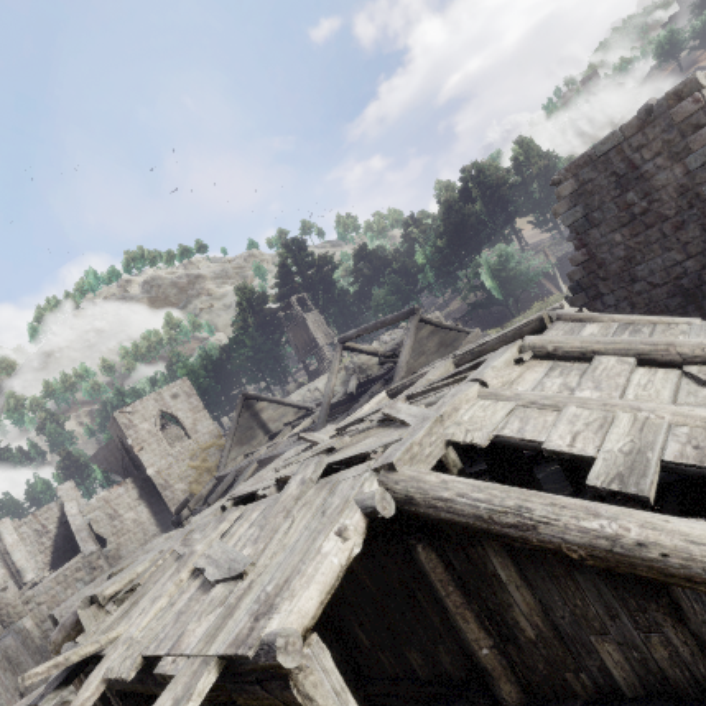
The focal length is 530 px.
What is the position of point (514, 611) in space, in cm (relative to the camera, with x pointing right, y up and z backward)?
(173, -281, -552)

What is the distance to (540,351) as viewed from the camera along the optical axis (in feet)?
30.1

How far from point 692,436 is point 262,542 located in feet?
16.5

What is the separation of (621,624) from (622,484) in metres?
1.34

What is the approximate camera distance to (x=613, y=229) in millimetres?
17110

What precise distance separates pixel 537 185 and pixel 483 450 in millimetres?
83866

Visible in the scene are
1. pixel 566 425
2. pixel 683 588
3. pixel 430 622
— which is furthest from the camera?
pixel 566 425

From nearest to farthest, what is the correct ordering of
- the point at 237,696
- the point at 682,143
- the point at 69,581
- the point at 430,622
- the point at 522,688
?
the point at 237,696 < the point at 522,688 < the point at 430,622 < the point at 682,143 < the point at 69,581

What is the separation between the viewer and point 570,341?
9.02m

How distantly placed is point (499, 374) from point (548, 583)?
12.0ft

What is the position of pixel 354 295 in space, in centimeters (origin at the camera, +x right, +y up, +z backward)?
(-6, 722, -7218)

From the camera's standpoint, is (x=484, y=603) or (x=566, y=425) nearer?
(x=484, y=603)

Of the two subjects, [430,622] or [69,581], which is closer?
[430,622]

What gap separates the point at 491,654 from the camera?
5.69m

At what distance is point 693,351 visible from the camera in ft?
26.8

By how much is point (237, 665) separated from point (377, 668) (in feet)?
11.2

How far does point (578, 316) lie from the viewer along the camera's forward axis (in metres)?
11.2

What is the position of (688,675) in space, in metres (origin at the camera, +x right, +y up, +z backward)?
(3.04, -2.96, -4.71)

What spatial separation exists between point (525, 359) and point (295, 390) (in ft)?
164

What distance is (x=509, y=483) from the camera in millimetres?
7746

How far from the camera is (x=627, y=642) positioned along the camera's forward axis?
16.2ft

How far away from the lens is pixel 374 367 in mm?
50345

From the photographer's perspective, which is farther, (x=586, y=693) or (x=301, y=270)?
(x=301, y=270)
